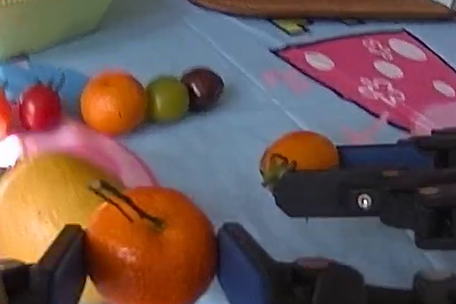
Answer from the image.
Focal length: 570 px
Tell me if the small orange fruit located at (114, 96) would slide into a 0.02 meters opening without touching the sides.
No
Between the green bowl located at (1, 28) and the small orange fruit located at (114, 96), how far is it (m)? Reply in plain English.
Best guess: 0.095 meters.
